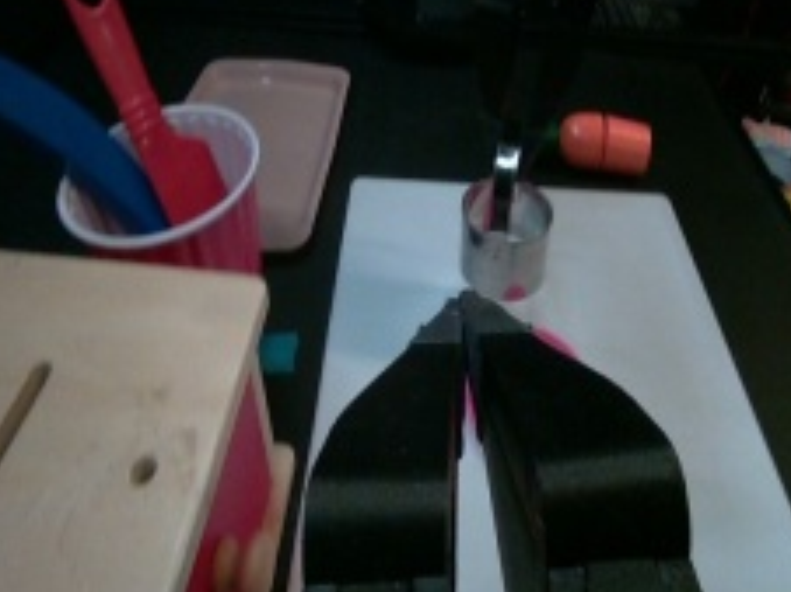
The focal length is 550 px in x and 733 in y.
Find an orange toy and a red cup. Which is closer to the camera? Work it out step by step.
Orange toy: pixel (607, 138), depth ≈ 45.8 cm
Red cup: pixel (222, 243), depth ≈ 26.8 cm
Comparison: 26.8 < 45.8
Closer to the camera: red cup
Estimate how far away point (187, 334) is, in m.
0.217
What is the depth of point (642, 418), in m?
0.080
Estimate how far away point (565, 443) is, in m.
0.077
